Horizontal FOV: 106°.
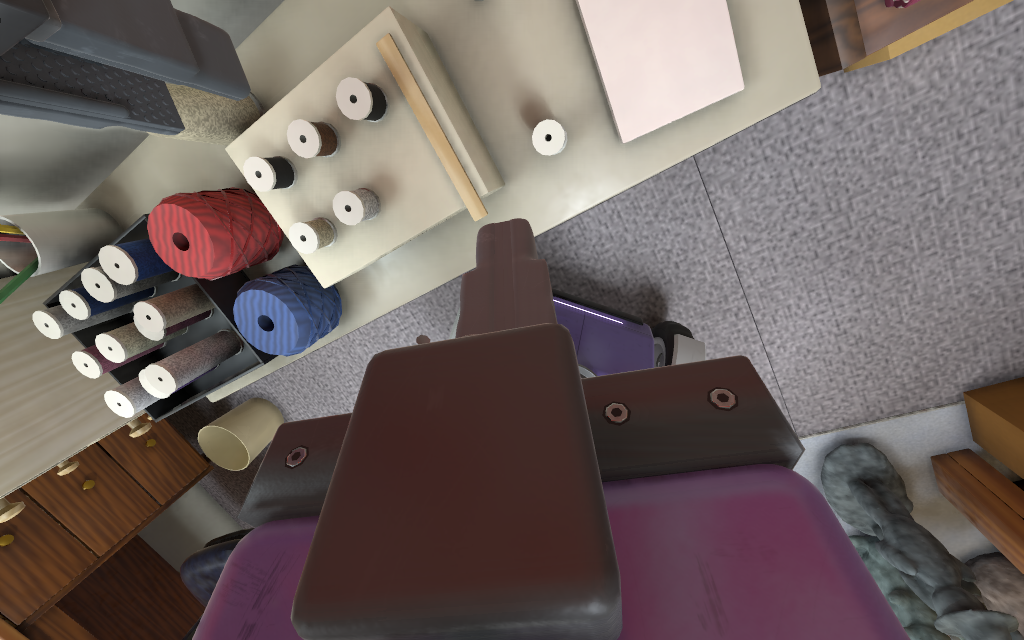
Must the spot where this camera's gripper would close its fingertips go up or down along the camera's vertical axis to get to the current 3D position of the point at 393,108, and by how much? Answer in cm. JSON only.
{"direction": "up", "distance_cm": 14.3}

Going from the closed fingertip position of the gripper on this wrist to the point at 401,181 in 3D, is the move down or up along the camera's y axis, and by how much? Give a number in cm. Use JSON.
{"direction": "up", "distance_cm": 9.2}

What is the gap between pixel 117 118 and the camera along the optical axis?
0.572 ft

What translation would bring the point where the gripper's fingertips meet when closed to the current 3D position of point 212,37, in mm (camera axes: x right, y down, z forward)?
(-131, -97, 16)

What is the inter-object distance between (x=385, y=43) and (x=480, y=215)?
14.3cm

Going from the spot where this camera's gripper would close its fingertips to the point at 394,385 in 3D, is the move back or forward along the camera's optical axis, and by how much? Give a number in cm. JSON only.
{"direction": "back", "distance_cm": 10.2}

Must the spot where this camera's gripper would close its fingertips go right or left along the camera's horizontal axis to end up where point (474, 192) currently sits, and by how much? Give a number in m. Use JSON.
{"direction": "left", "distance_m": 0.031}

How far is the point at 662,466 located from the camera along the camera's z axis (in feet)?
0.197

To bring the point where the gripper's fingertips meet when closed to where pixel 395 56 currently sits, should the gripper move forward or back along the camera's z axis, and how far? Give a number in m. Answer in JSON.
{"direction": "forward", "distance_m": 0.140}

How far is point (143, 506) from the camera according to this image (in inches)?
46.75

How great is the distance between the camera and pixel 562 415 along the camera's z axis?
4.5cm

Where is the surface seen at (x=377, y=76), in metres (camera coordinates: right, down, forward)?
(-0.106, -0.192, 0.308)

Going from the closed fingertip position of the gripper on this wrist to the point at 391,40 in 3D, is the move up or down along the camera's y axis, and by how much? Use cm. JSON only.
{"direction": "up", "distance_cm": 18.2}

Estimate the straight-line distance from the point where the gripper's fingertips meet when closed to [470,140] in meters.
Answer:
0.227

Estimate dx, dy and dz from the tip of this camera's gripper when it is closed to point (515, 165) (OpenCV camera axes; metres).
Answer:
(0.004, -0.126, 0.230)

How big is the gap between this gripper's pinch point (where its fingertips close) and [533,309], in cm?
5.6

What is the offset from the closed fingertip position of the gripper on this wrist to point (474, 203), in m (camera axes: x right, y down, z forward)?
(-0.031, -0.071, 0.173)

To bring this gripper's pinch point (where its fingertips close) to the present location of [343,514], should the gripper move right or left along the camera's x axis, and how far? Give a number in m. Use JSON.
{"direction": "left", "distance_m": 0.017}
